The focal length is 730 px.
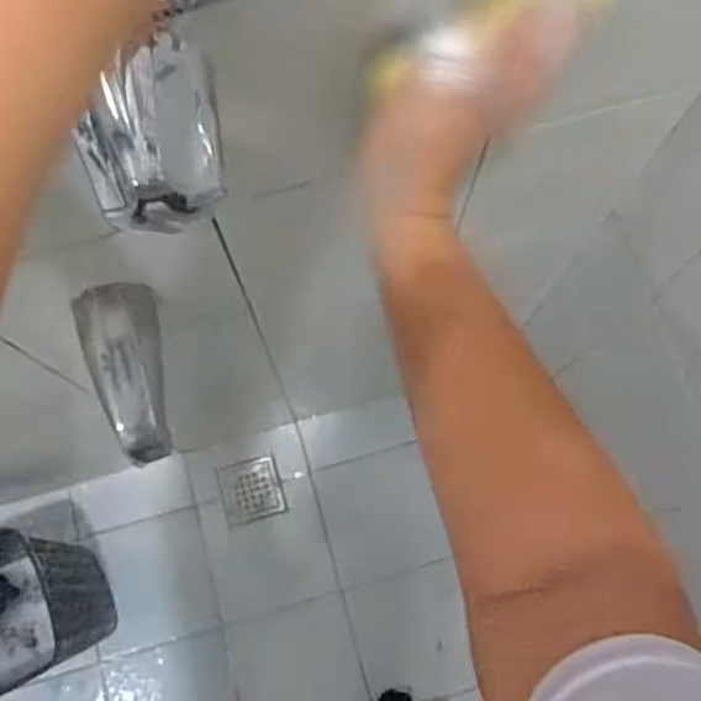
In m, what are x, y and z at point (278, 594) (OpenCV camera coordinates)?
(-0.121, 0.409, 1.223)

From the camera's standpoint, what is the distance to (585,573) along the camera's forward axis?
318 millimetres

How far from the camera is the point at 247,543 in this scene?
1240 mm

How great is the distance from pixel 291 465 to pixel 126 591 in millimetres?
343

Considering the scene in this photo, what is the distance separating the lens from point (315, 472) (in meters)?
1.268

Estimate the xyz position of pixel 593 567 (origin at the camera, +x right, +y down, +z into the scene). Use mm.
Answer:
(106, 94, 318)

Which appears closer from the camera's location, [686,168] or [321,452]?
[686,168]

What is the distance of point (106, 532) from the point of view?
124.8 cm

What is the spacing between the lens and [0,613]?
1.113m

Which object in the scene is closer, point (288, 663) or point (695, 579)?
point (695, 579)

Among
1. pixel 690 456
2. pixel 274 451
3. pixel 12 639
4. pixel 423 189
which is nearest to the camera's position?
pixel 423 189

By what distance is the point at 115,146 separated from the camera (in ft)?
0.852

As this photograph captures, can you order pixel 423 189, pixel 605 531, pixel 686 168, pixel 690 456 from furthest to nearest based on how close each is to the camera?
1. pixel 690 456
2. pixel 686 168
3. pixel 423 189
4. pixel 605 531

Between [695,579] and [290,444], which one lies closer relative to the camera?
[695,579]

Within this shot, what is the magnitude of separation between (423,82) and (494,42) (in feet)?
0.127

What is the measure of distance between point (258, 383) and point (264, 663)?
47.2cm

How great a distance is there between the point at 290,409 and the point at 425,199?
36.89 inches

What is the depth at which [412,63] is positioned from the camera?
36.1 centimetres

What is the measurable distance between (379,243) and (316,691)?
0.997 meters

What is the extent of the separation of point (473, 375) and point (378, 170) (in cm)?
11.6

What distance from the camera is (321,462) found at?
50.11 inches

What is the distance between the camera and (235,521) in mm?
1238

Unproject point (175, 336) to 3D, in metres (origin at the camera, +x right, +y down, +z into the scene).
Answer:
(-0.305, -0.025, 1.275)
